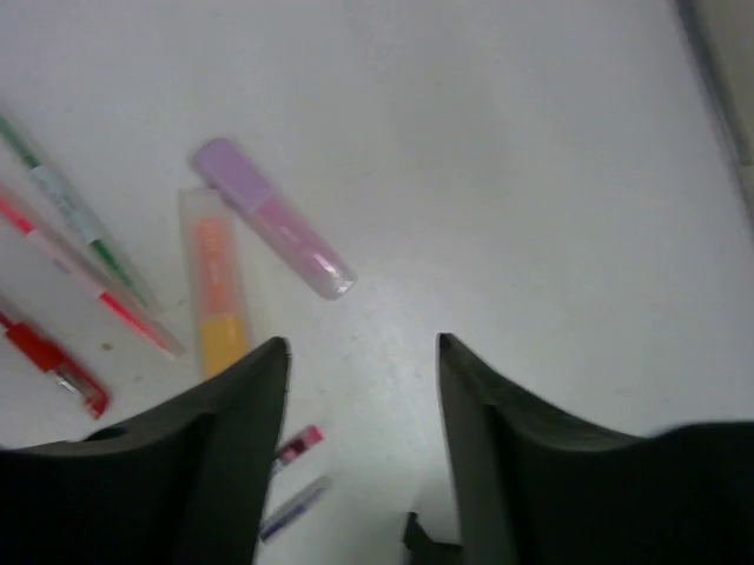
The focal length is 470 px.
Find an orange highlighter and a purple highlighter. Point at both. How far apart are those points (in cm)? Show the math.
Orange highlighter: at (205, 217), depth ≈ 27.4 cm
Purple highlighter: at (220, 164), depth ≈ 27.0 cm
Difference across the image ≈ 3.2 cm
Depth difference = 27.4 - 27.0 = 0.4 cm
Total distance = sqrt(difference across the image^2 + depth difference^2) = sqrt(3.2^2 + 0.4^2) = 3.2 cm
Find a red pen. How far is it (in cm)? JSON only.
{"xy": [43, 352], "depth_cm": 24.6}
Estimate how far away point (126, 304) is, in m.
0.262
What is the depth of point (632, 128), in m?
0.365
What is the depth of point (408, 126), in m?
0.313
